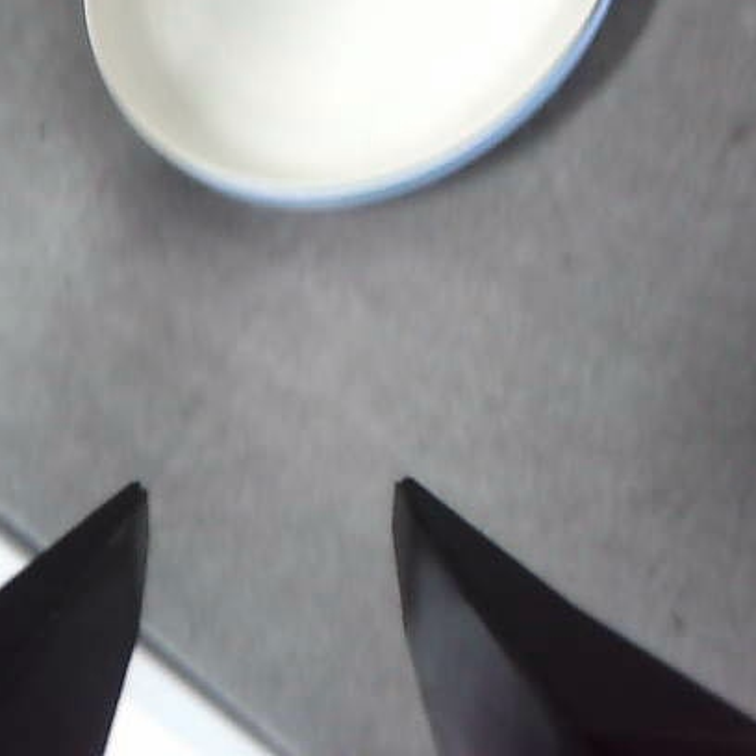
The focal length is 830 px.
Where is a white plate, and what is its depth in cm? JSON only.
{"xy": [319, 34], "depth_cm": 32.9}
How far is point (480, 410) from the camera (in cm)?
28.2
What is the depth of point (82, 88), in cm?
37.7
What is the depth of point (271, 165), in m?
0.316
